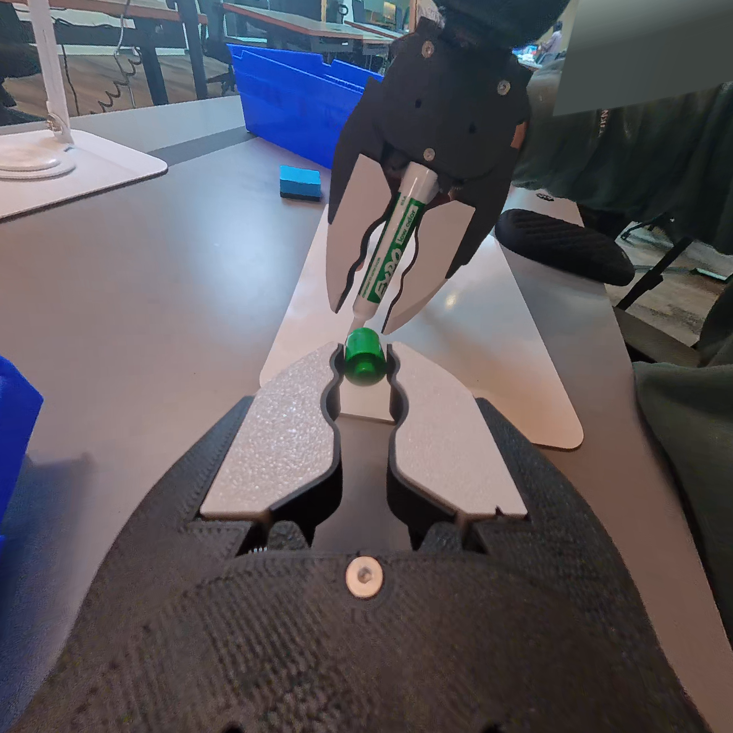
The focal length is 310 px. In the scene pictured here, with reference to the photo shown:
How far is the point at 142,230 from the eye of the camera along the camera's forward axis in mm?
287

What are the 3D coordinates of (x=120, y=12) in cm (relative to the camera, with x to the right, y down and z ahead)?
(-106.2, -152.4, 132.5)

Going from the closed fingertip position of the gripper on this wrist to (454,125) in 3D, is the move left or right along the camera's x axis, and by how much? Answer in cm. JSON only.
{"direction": "right", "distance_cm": 4.5}

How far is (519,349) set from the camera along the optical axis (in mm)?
270

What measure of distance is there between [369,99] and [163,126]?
1.636 ft

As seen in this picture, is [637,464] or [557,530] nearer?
[557,530]

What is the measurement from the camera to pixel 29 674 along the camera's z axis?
0.348 ft

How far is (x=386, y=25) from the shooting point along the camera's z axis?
4.370 metres

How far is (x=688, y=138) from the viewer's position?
0.217 m

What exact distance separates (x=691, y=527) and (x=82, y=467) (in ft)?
1.152

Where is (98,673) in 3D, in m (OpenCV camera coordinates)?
(-0.035, 0.040, 0.040)

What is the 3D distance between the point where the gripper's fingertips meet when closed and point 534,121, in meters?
0.203

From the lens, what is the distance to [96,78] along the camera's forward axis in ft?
9.192

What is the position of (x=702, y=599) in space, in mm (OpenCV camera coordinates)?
(177, 123, 162)

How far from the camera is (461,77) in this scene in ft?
0.490

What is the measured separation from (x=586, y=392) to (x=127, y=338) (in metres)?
0.346

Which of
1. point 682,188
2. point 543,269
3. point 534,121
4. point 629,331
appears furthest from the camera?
point 629,331

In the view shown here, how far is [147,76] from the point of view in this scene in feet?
5.770

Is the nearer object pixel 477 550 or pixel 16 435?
pixel 477 550

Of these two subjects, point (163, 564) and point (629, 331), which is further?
point (629, 331)

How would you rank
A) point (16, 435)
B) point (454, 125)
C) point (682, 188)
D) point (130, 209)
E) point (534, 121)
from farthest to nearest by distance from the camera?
1. point (130, 209)
2. point (682, 188)
3. point (534, 121)
4. point (454, 125)
5. point (16, 435)

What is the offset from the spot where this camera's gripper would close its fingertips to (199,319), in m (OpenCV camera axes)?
(-0.124, -0.026, 0.084)

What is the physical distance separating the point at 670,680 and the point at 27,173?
0.509 meters

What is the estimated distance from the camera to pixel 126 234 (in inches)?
10.97

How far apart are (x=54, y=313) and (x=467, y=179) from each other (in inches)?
10.86

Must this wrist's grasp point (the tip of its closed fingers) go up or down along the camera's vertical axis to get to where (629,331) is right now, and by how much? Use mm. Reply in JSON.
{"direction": "up", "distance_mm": 43}

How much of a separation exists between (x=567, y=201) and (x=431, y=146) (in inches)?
23.43
